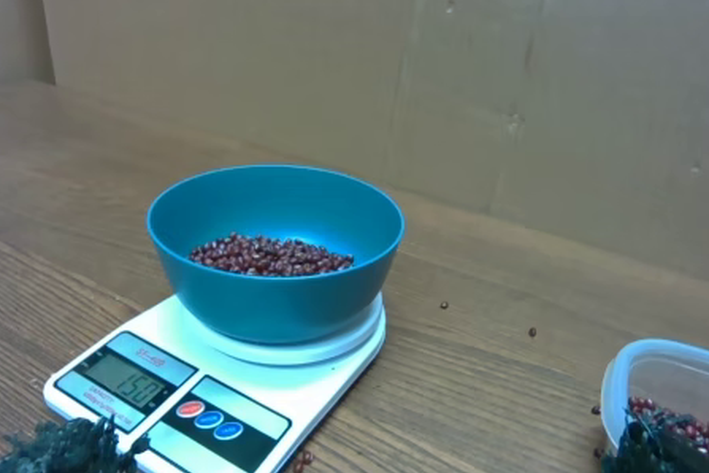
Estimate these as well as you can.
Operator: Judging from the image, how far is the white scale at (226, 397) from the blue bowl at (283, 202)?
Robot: About 0.17 metres.
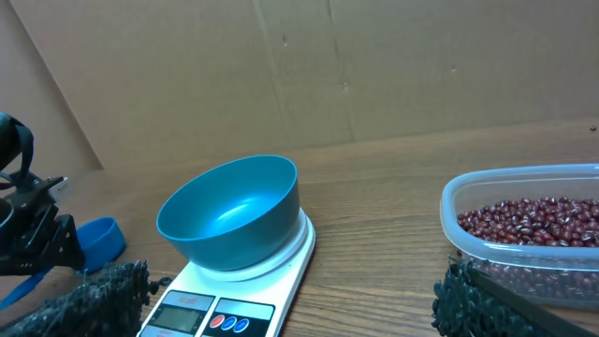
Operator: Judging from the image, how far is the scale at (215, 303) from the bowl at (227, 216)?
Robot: About 0.13 metres.
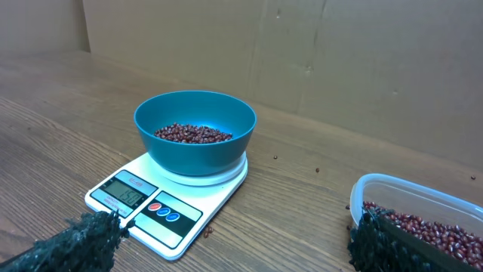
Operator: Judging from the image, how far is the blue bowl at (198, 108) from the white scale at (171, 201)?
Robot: About 0.17 metres.
